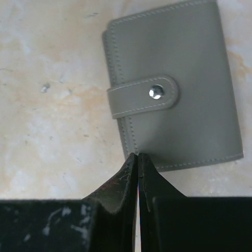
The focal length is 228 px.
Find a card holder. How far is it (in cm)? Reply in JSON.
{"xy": [175, 89], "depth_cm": 15.2}
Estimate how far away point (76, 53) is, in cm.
17.0
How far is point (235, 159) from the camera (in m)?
0.155
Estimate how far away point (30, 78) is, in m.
0.176
